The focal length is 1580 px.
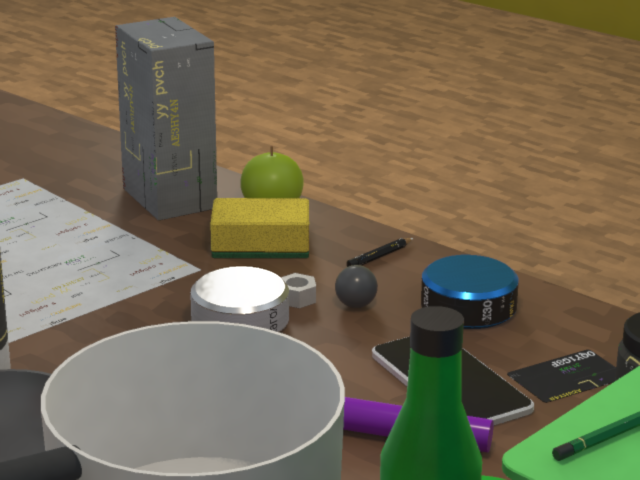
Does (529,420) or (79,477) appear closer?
(79,477)

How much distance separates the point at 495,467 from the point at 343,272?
0.926 feet

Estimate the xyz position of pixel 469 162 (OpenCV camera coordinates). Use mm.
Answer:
(322, -167, 3403)

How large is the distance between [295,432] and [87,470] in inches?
8.04

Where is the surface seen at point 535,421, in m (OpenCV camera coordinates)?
(0.168, 0.142, 1.234)

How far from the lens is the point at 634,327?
113.2 cm

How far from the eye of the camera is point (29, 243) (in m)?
1.52

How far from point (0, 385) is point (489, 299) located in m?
0.42

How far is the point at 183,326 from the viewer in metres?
1.13

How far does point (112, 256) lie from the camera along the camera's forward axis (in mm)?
1498

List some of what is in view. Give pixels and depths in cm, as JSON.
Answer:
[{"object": "can", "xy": [241, 298], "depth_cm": 134.4}, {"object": "card", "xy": [565, 375], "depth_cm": 129.8}]

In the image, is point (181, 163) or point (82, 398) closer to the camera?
point (82, 398)

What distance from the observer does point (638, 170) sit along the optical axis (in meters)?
3.37

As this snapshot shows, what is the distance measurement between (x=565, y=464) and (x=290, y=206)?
1.987 feet

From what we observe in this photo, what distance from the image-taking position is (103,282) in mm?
1448

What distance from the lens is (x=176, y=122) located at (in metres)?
1.54

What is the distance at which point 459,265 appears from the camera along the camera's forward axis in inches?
55.34

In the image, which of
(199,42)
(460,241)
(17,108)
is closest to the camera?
(199,42)
